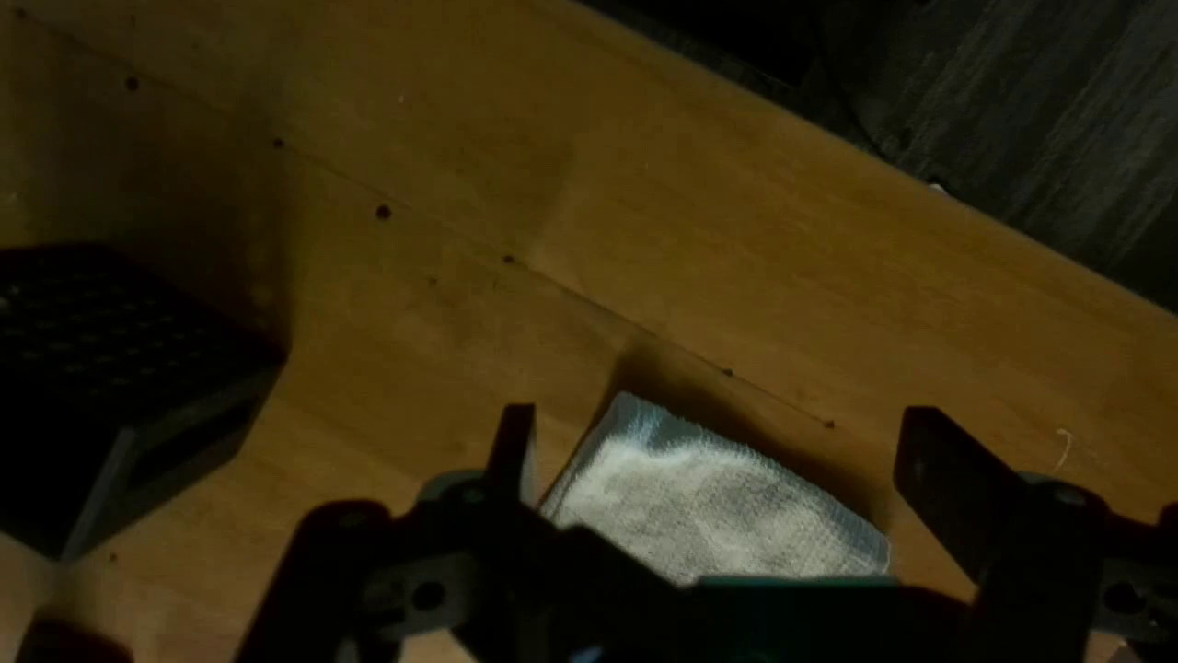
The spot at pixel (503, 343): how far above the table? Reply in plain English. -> It's 0.000 m up.
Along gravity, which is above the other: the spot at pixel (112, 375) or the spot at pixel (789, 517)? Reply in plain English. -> The spot at pixel (112, 375) is higher.
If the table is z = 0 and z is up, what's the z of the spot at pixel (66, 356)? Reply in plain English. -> Its height is 0.110 m.
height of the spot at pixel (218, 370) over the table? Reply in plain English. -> Its height is 0.057 m.
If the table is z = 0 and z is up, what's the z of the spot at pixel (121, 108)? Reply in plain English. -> It's 0.000 m up.
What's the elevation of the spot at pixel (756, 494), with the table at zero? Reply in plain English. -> Its height is 0.016 m.
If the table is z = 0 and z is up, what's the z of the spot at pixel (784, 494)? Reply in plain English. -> Its height is 0.016 m.
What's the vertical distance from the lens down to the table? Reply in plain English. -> It's 0.388 m up.
